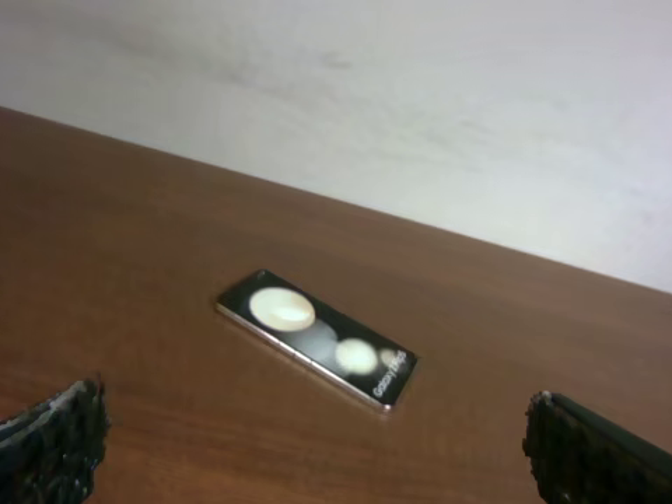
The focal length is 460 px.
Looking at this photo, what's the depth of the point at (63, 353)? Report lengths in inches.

The depth is 11.6 in.

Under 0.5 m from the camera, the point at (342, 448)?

yep

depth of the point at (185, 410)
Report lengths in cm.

Around 28.5 cm.

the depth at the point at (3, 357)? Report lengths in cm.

Estimated at 28.0 cm.

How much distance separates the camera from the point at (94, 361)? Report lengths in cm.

Estimated at 29.6 cm.

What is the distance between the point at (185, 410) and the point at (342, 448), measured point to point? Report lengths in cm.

Close to 10.3 cm.

